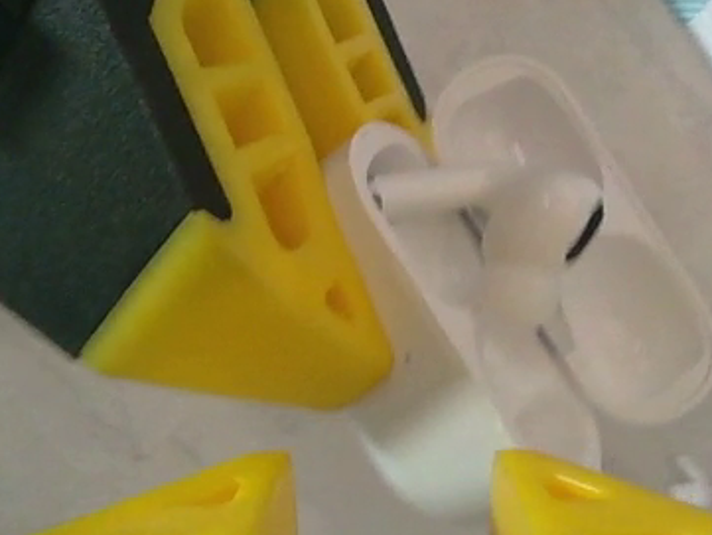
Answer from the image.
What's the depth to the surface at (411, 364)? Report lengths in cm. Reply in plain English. The surface at (411, 364) lies at roughly 10 centimeters from the camera.
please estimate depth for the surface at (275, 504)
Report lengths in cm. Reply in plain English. The surface at (275, 504) lies at roughly 8 centimeters from the camera.
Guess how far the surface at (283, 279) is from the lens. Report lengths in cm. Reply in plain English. From where the picture was taken, the surface at (283, 279) is about 9 centimeters away.
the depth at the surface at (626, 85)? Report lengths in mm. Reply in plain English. The surface at (626, 85) is at a depth of 636 millimeters.
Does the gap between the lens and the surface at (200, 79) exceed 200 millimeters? no
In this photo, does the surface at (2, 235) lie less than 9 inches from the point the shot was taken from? yes
